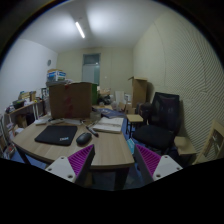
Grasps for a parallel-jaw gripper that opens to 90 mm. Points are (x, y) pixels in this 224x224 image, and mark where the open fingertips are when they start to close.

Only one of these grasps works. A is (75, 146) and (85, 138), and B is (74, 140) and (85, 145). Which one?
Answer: B

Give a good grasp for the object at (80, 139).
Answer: [[74, 141], [88, 144]]

